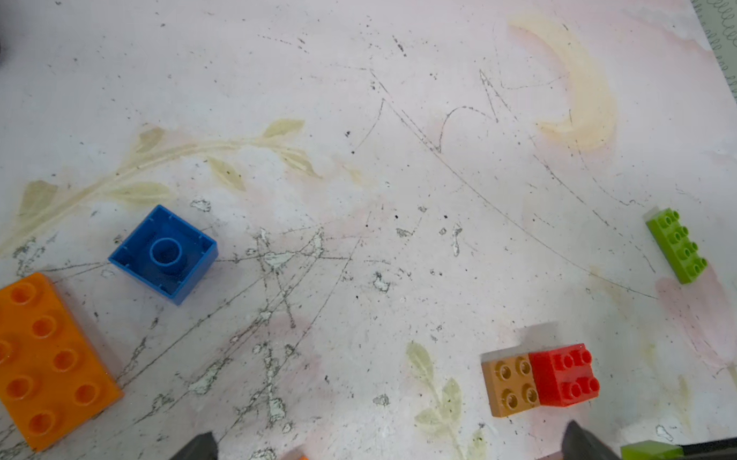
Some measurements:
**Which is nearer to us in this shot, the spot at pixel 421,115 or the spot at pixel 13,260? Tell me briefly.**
The spot at pixel 13,260 is closer.

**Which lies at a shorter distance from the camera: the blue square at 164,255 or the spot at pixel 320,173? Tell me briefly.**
I'd say the blue square at 164,255.

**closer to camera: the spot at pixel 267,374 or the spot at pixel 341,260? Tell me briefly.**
The spot at pixel 267,374, I think.

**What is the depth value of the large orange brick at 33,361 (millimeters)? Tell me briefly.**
The depth is 156 mm.

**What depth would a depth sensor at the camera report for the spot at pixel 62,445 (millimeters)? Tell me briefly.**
Looks like 157 mm.

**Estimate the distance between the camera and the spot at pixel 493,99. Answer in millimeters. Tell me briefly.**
Its depth is about 317 mm.

